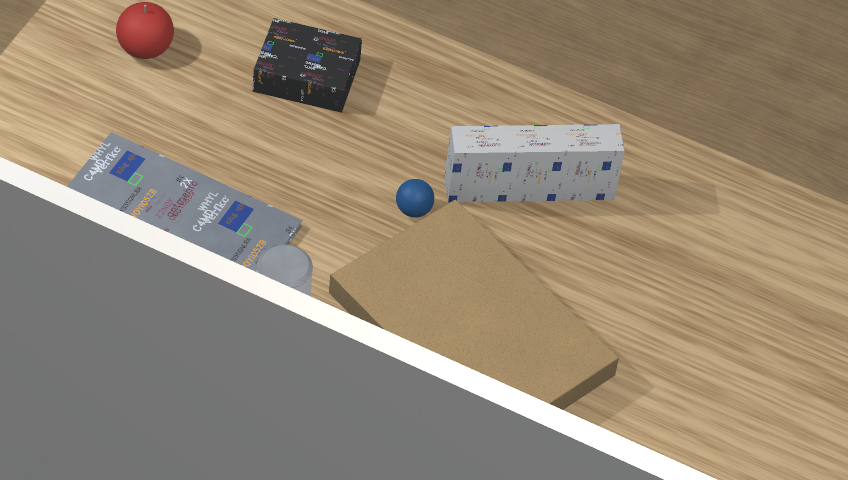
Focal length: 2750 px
Estimate the camera's range to the ball near (415, 198).
2.80 m
please estimate depth for the box near (533, 162)
2.81 m
Where along the depth axis is the spot at pixel (647, 404), counting from the camera?
2.71 m
From this vantage point, how far off is the spot at pixel (202, 203)?
2.81 m
